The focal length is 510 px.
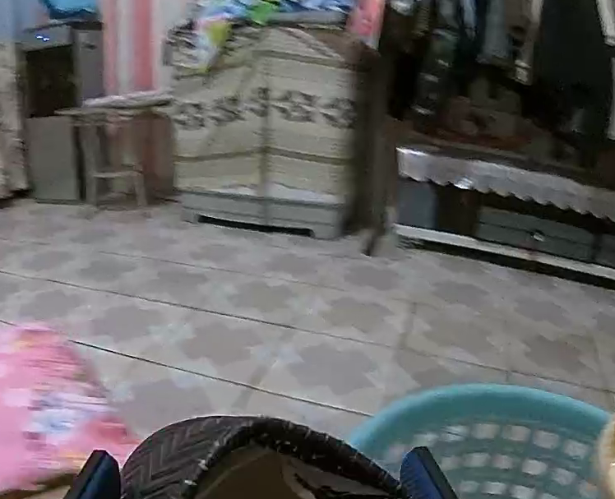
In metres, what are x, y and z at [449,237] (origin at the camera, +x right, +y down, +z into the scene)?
(0.575, -0.061, 2.019)

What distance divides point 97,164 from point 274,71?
3.828 ft

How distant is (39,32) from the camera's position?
2340mm

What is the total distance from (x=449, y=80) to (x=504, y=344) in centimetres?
92.2

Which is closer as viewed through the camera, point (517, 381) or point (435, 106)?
point (517, 381)

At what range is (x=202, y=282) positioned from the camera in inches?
65.54

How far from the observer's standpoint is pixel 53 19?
7.925 ft

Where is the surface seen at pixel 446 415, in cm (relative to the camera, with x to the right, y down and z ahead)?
(9.0, 10.1, 30.0)

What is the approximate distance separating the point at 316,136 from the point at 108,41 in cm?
150.0

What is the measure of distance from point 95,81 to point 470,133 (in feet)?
6.456

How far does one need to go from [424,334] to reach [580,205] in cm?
95.4

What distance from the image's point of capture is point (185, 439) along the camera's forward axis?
0.309ft

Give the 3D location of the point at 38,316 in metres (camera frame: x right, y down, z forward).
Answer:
(-0.819, 0.183, 1.391)

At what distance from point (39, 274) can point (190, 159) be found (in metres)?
0.824

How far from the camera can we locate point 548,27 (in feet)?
5.090

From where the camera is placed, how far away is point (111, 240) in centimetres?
204.0

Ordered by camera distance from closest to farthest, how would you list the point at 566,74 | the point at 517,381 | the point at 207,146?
the point at 517,381
the point at 566,74
the point at 207,146

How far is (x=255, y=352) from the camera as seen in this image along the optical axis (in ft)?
4.188

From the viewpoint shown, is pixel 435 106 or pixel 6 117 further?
pixel 6 117

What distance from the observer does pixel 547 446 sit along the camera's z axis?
11.95 inches

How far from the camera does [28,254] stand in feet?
6.161

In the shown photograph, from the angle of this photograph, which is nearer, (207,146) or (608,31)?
(608,31)

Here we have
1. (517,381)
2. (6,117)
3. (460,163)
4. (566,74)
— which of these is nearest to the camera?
(517,381)
